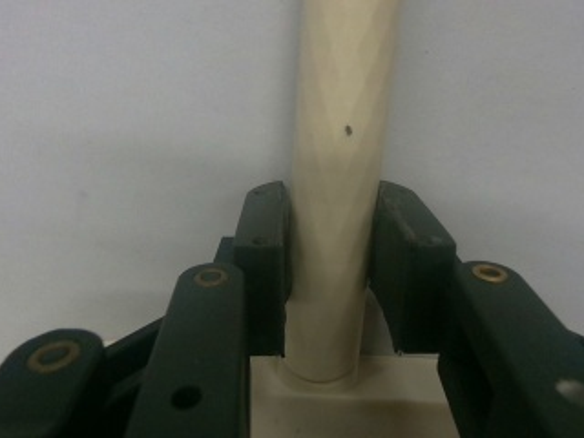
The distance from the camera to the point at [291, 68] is 4.1 inches.
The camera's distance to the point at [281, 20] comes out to 4.0 inches.
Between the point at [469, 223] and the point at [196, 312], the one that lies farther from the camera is the point at [469, 223].
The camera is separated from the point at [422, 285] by 2.8 inches.
